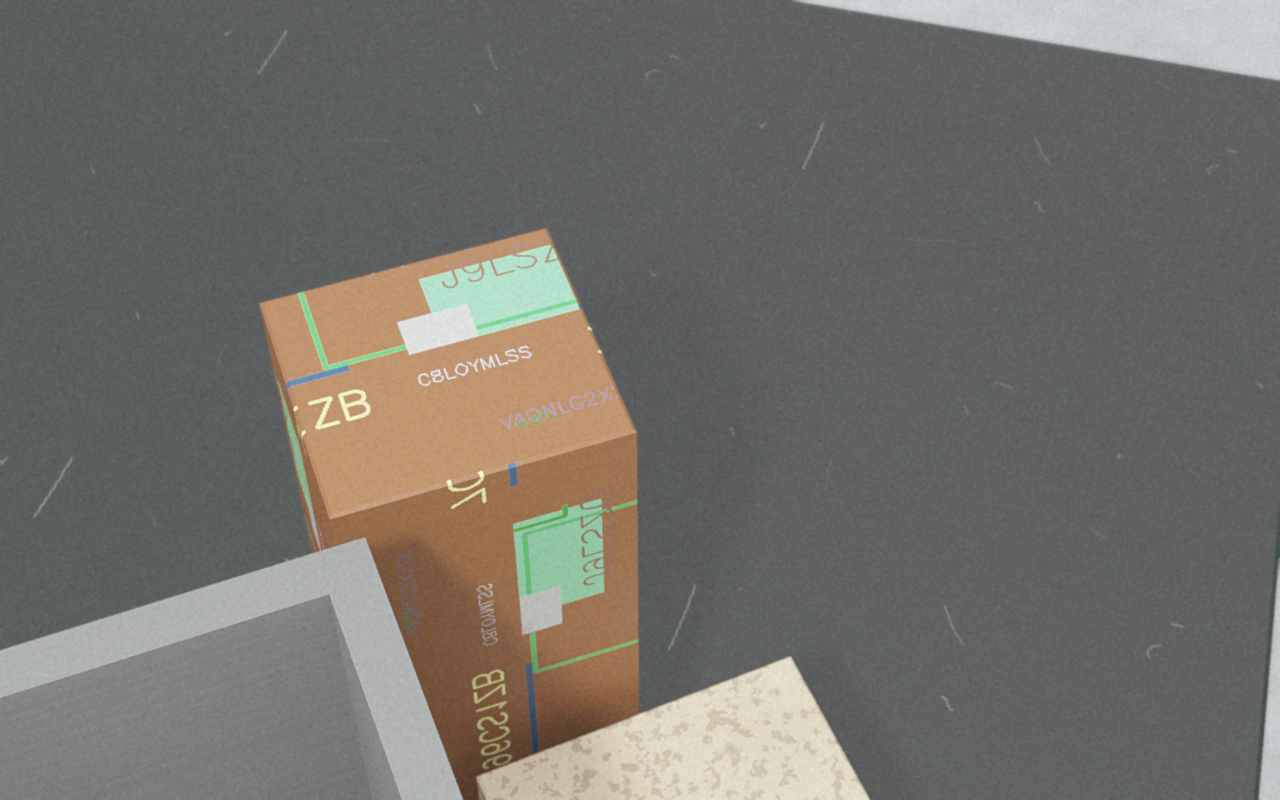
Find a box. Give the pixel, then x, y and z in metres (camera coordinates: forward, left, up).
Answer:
[475, 486], at (0.500, 0.037, -0.019)

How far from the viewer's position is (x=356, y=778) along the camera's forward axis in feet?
1.682

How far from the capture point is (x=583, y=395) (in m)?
0.511

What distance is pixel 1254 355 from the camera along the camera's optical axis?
2.546 feet

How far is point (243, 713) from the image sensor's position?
18.68 inches

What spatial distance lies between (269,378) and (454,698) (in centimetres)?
23.5

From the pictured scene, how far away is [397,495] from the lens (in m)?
0.494

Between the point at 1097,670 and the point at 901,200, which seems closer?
the point at 1097,670

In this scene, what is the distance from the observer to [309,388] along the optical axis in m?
0.513

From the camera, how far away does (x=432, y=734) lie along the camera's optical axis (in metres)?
0.433

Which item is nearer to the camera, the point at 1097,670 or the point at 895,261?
the point at 1097,670

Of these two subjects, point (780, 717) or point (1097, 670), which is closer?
point (780, 717)

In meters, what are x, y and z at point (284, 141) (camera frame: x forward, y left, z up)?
(0.842, 0.135, 0.098)

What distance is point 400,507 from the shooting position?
1.629 ft

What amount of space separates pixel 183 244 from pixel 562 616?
31.5cm

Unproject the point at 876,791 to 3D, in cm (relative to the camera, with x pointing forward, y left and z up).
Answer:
(67.2, -7.2, -11.9)

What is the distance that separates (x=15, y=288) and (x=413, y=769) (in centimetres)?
42.5

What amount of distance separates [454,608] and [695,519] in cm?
20.9
